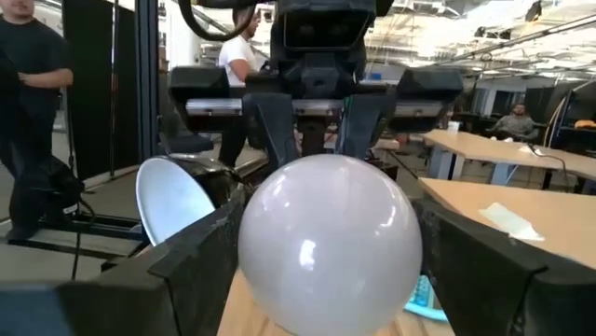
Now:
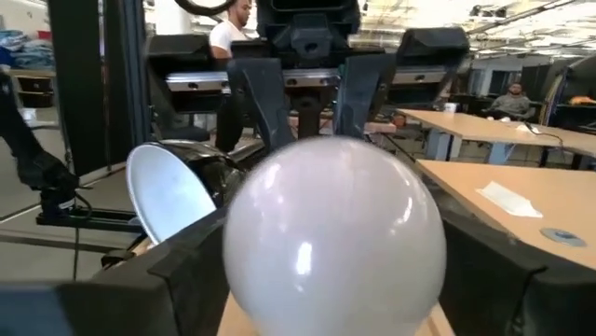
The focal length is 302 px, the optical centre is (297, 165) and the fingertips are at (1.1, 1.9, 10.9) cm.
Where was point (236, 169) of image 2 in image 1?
[240, 183]
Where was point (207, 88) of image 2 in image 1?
[221, 112]
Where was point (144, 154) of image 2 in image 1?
[154, 167]
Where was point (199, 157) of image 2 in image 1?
[206, 171]
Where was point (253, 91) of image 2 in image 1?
[265, 121]
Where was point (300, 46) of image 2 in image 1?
[309, 82]
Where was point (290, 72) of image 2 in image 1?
[298, 102]
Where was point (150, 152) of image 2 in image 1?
[159, 165]
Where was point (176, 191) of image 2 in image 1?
[182, 203]
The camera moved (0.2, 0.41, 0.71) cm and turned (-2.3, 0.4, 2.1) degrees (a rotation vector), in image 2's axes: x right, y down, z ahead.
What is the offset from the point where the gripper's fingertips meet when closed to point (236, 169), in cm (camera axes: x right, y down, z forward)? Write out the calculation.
Match in image 1: (240, 183)
Lens distortion: small
Without the rotation = (240, 183) rotated by (2.3, -0.4, -2.1) degrees = (238, 173)
Disparity in y = 173 - 169 = 4 px, too small to triangulate
Estimated depth ≈ 26.7 cm
Right of the camera = (x - centre x) * depth / focal length = (236 - 297) * 26.7 / 302 = -5.4 cm
Down from the camera = (y - centre y) * depth / focal length = (169 - 165) * 26.7 / 302 = 0.4 cm
From the fingertips = (right, down, depth) - fingertips = (-5.4, 0.4, 26.7) - (1.1, 1.9, 10.9) = (-6.5, -1.5, 15.8) cm
Would closing now pinch that exact spot? no
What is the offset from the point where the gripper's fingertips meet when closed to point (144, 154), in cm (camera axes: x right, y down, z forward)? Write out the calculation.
Match in image 1: (154, 167)
Lens distortion: small
Without the rotation = (154, 167) rotated by (2.3, -0.4, -2.1) degrees = (151, 160)
Disparity in x = 151 - 144 = 7 px, too small to triangulate
Estimated depth ≈ 25.7 cm
Right of the camera = (x - centre x) * depth / focal length = (144 - 297) * 25.7 / 302 = -13.0 cm
Down from the camera = (y - centre y) * depth / focal length = (154 - 165) * 25.7 / 302 = -0.9 cm
From the fingertips = (right, down, depth) - fingertips = (-13.0, -0.9, 25.7) - (1.1, 1.9, 10.9) = (-14.1, -2.8, 14.8) cm
Would closing now pinch that exact spot? no
